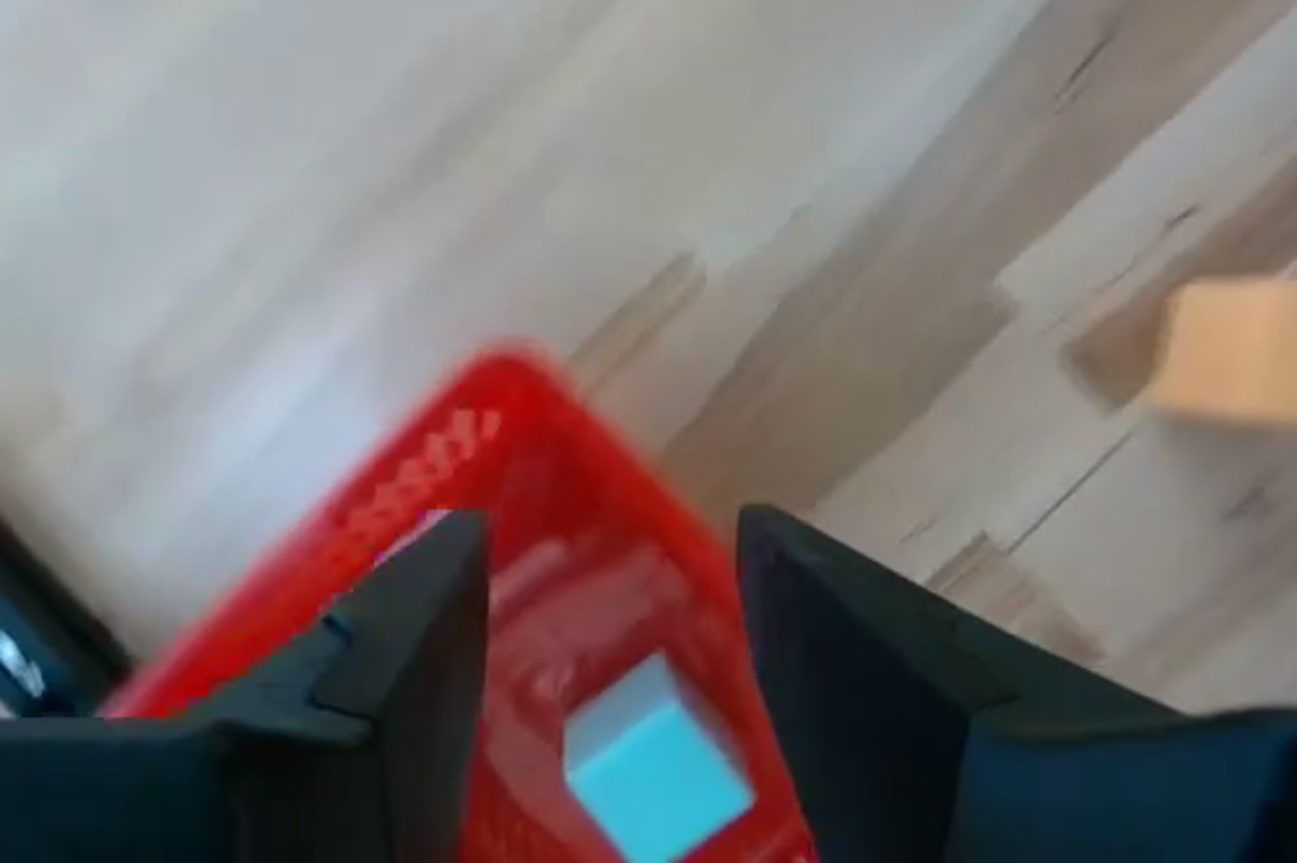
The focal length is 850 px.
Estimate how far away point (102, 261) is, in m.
0.213
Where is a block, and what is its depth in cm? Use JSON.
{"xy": [658, 783], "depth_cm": 18.0}
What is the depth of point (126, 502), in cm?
21.8
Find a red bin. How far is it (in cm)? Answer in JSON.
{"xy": [612, 580], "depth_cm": 20.6}
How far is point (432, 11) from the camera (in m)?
0.203
